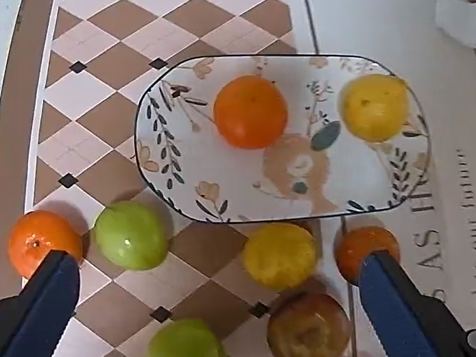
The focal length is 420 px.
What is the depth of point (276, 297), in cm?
34.4
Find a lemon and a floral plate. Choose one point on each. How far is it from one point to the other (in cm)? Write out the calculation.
Lemon: pixel (372, 102), depth: about 34.9 cm
Floral plate: pixel (318, 170), depth: about 38.0 cm
Offset in the image plane: about 7.3 cm
Depth offset = 38.0 - 34.9 = 3.1 cm
Distance = sqrt(offset in the image plane^2 + depth offset^2) = sqrt(7.3^2 + 3.1^2) = 7.9 cm
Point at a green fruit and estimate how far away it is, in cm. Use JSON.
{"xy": [185, 355], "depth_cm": 28.1}
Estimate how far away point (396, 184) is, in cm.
36.9
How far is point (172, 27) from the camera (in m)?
0.438
